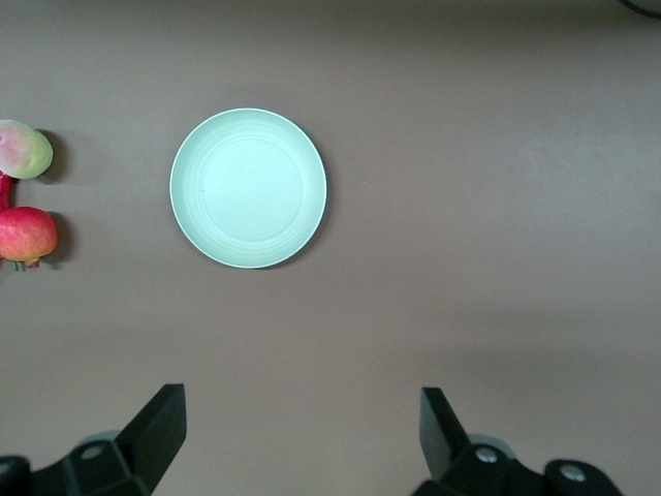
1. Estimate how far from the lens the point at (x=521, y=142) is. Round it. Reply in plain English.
The depth of the point at (x=521, y=142) is 57 centimetres.
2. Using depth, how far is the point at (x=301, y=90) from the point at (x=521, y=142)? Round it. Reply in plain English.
Measured in 3D, the distance from the point at (x=301, y=90) to the point at (x=521, y=142) is 32 centimetres.
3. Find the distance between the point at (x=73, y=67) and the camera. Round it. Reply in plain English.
From the viewpoint of this photo, the point at (x=73, y=67) is 59 centimetres away.
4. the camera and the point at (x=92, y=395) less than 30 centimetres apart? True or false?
false
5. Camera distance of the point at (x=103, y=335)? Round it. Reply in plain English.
Seen from the camera, the point at (x=103, y=335) lies at a depth of 63 centimetres.
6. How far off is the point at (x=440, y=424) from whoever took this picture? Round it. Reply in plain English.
The camera sees the point at (x=440, y=424) at a depth of 12 centimetres.
